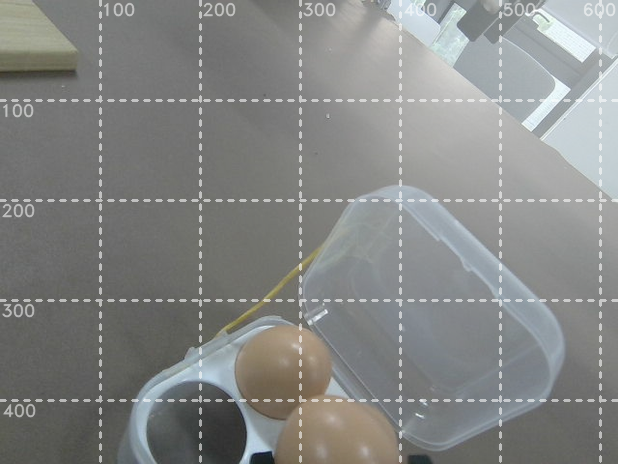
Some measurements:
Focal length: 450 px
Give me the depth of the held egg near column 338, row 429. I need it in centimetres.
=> ~14.6 cm
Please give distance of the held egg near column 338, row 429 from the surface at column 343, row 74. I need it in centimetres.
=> ~60.8 cm
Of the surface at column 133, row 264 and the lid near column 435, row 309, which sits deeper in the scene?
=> The surface at column 133, row 264
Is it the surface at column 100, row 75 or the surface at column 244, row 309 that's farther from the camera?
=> The surface at column 100, row 75
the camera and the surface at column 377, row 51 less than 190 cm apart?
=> Yes
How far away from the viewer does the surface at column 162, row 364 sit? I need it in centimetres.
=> ~22.6 cm
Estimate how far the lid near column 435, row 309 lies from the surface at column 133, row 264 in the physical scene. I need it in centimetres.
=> ~16.8 cm
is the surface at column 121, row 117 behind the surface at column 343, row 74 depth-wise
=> No
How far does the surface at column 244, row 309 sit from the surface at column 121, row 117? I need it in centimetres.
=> ~18.5 cm
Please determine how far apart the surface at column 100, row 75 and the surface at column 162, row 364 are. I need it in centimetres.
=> ~26.2 cm
